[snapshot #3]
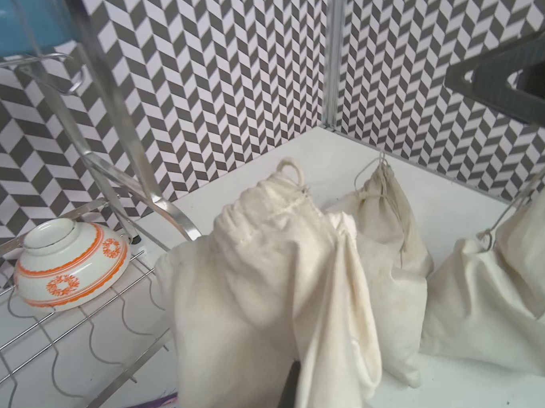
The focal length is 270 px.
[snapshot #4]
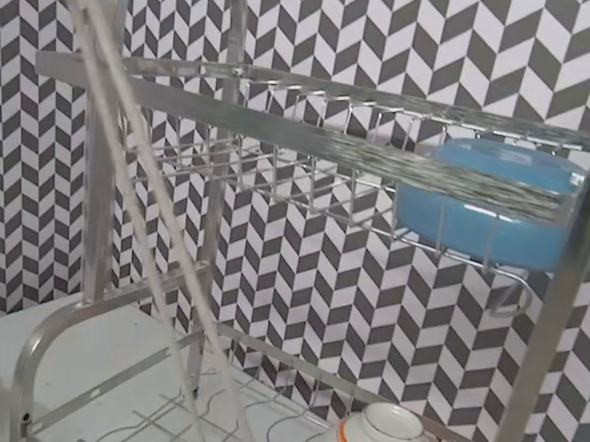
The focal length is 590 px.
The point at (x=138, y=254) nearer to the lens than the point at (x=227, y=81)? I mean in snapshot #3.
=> Yes
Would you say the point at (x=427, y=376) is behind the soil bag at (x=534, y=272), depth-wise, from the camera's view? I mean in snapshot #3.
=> Yes
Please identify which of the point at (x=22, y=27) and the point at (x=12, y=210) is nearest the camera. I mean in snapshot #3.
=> The point at (x=22, y=27) is closer.
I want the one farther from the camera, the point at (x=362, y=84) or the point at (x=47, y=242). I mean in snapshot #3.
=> The point at (x=362, y=84) is further away.
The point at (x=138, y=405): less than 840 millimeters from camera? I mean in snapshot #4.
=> Yes
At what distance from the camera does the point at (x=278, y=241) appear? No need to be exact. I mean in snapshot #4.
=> 659 millimeters or so.
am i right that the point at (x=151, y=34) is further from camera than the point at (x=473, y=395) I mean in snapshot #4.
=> Yes
